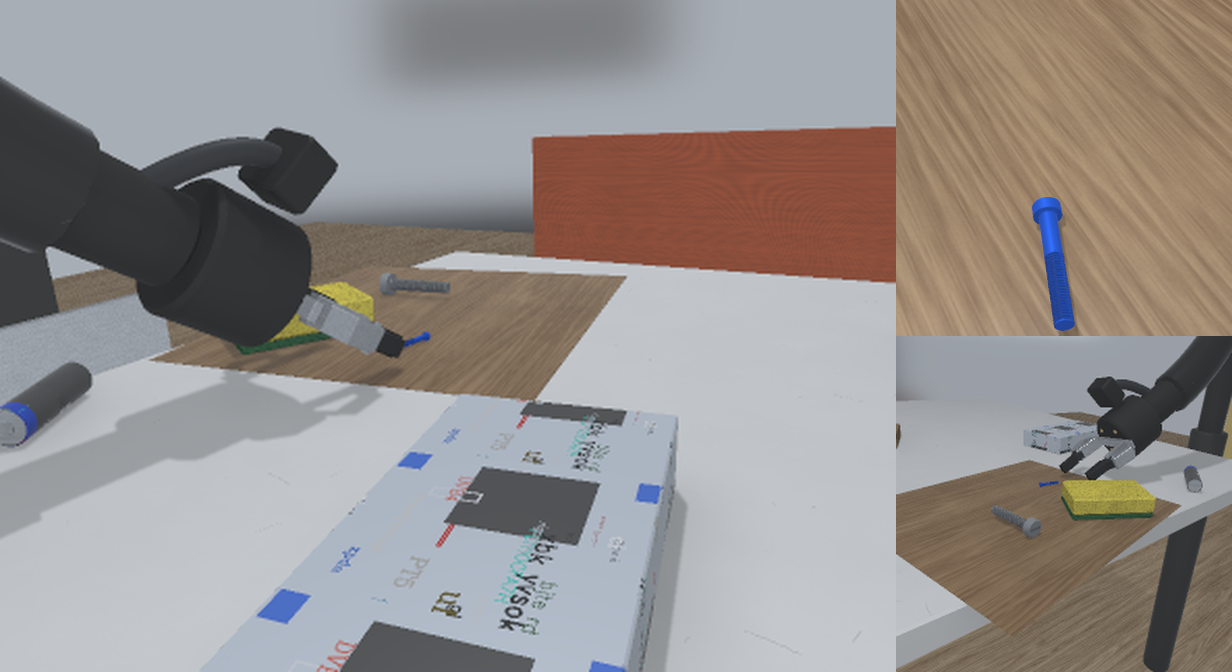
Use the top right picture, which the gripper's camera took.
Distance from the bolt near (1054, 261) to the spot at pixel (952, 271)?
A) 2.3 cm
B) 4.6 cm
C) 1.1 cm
A
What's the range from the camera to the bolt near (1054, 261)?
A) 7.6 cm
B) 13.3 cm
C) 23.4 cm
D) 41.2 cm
B
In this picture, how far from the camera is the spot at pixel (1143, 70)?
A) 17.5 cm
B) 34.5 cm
A
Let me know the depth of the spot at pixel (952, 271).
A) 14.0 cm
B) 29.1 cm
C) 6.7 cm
A
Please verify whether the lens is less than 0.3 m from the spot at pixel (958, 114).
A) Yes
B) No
A
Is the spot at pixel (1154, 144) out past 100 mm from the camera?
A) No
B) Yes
B
